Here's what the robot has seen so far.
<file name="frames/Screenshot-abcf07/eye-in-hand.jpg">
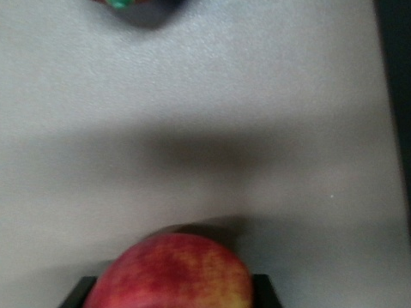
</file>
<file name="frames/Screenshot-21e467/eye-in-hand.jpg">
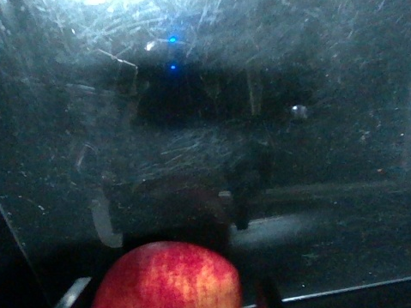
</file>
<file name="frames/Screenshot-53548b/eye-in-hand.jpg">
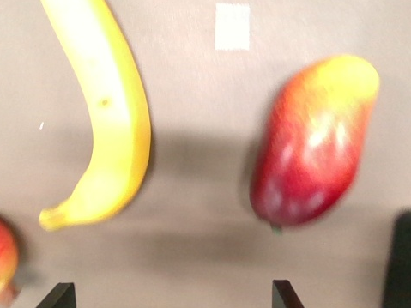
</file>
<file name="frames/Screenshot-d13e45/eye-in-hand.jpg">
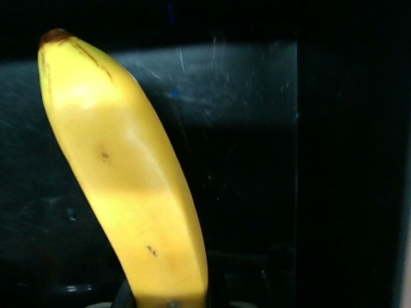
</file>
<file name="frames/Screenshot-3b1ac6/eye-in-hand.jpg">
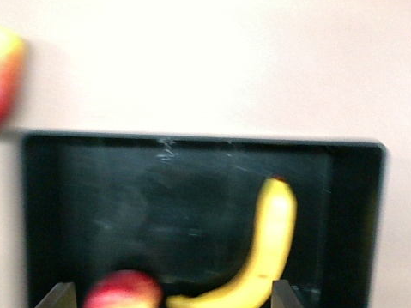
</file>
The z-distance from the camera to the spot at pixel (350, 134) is 15.3 inches.
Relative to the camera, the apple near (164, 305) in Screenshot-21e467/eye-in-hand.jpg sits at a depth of 5.1 inches.
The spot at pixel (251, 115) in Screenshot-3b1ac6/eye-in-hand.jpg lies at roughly 15.1 inches from the camera.
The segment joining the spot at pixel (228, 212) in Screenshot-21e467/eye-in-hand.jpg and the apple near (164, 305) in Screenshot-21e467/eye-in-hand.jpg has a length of 2.3 inches.
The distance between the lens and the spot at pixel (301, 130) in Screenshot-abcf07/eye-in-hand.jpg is 6.0 inches.
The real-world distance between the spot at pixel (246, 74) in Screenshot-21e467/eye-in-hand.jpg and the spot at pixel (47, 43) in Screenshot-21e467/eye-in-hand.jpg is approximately 3.3 inches.
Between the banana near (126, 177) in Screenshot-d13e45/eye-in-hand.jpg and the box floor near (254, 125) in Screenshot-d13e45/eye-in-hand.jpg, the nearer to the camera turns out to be the banana.
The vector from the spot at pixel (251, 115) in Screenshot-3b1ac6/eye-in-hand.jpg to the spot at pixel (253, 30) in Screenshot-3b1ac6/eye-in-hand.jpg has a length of 3.7 inches.
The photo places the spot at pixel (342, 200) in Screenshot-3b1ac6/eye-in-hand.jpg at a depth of 14.5 inches.
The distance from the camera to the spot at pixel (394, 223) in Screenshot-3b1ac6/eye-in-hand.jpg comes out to 15.8 inches.
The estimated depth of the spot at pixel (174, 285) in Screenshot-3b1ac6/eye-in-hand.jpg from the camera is 16.1 inches.
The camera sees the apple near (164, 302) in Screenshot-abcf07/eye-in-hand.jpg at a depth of 4.3 inches.
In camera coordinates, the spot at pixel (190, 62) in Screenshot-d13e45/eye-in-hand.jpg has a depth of 7.7 inches.
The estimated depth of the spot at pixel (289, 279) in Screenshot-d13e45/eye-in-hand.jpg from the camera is 9.2 inches.
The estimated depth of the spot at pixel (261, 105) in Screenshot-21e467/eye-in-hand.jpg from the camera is 5.9 inches.
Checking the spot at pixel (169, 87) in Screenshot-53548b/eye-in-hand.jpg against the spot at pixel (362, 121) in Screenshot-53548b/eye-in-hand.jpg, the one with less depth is the spot at pixel (362, 121) in Screenshot-53548b/eye-in-hand.jpg.
